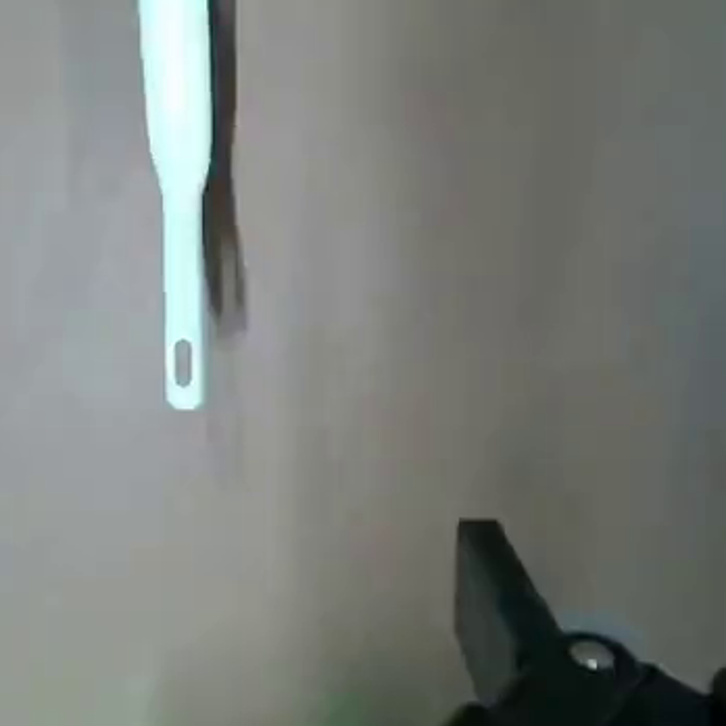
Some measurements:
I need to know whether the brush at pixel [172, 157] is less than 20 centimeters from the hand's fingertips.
no

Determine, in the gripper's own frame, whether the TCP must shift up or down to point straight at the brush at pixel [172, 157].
up

